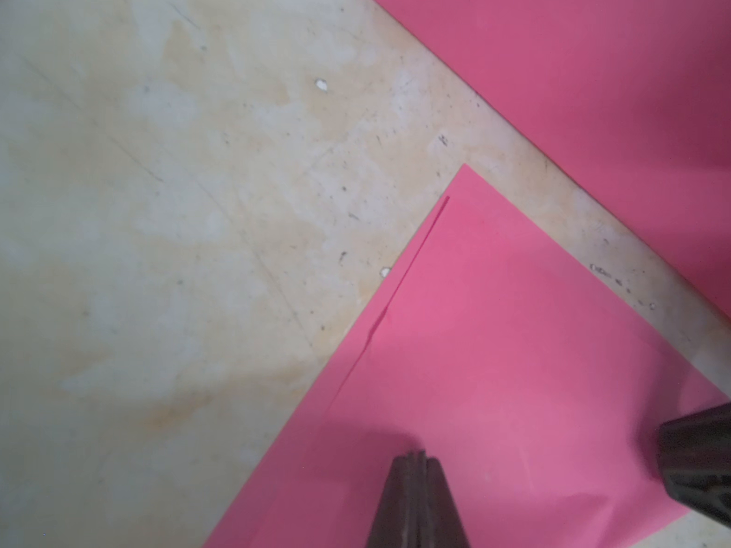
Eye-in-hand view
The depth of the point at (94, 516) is 3 in.
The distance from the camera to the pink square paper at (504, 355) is 4 in.
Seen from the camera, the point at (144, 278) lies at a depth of 4 in.
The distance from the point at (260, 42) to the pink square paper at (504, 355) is 5 in.
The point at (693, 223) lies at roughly 4 in from the camera.
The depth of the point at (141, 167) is 4 in.
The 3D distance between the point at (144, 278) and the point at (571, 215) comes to 6 in.
